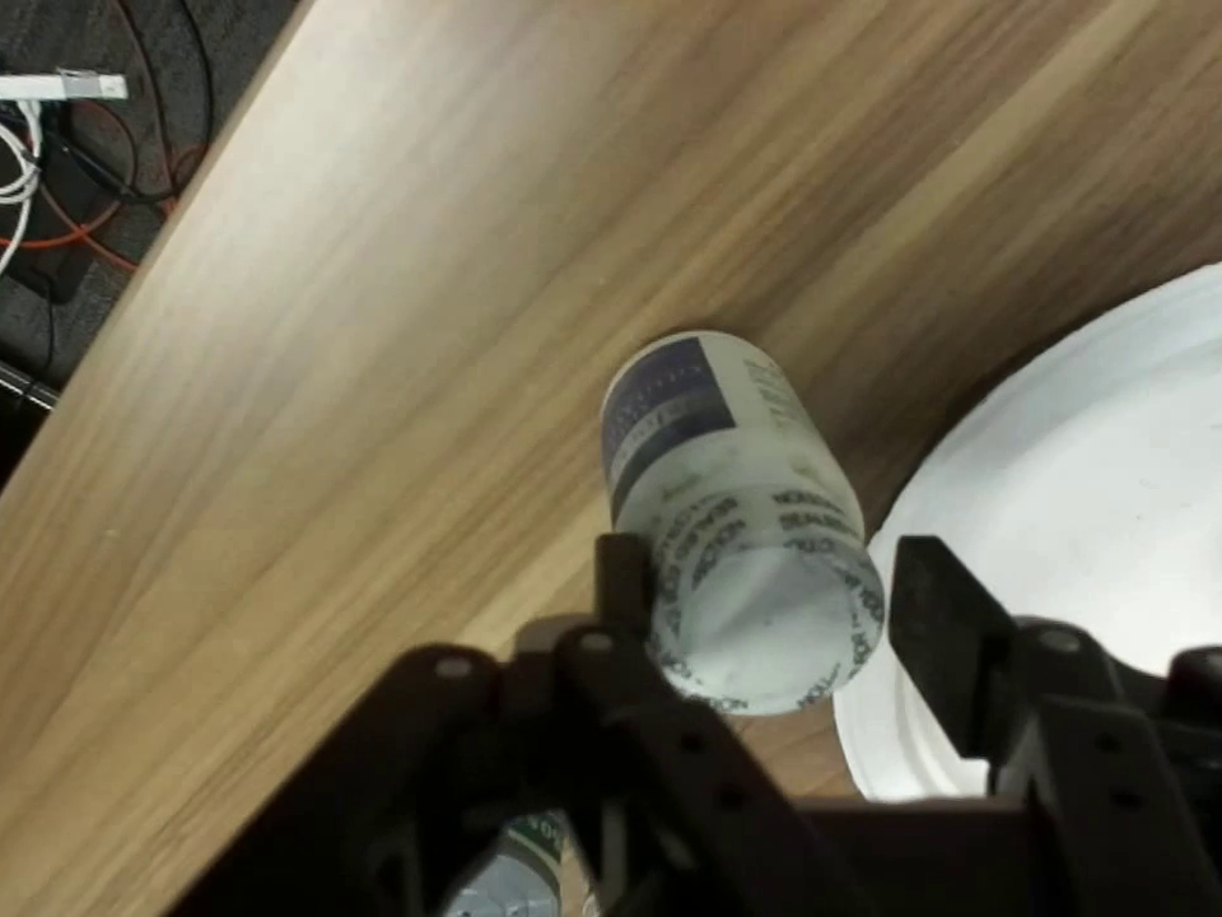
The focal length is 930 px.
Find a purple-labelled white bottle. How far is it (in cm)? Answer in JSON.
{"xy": [726, 441], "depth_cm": 16.6}
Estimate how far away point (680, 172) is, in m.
0.203
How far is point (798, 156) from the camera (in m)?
0.200
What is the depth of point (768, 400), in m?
0.181
